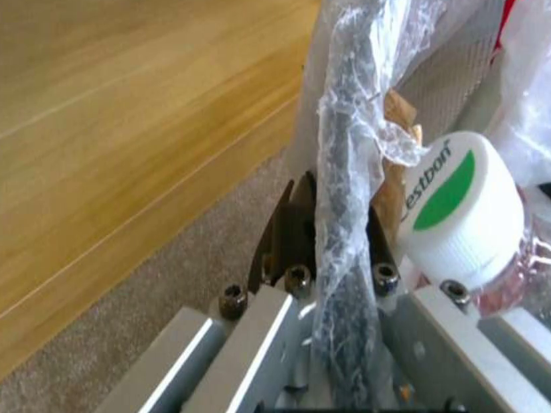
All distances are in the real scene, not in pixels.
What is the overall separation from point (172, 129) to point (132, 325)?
0.16m

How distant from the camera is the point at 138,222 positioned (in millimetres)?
312

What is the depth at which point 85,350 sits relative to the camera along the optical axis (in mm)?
328

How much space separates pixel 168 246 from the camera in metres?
0.39

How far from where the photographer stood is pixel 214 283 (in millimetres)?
386

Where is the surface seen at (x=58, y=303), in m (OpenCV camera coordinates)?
(-0.194, 0.065, 0.295)

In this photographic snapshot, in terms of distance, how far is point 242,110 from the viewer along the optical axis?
0.38 m

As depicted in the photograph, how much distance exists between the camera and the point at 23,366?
311 mm

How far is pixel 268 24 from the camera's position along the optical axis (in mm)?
452

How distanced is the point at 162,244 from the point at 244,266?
98mm

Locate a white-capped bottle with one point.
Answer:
[462,205]

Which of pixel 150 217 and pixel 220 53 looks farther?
pixel 220 53

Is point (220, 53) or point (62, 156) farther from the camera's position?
point (220, 53)

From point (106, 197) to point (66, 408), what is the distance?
15.3 centimetres

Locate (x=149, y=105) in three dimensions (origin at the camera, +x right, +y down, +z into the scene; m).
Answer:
(-0.134, -0.081, 0.348)

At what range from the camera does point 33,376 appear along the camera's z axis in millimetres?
311

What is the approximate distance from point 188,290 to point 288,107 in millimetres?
209

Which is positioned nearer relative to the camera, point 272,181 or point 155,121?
point 155,121
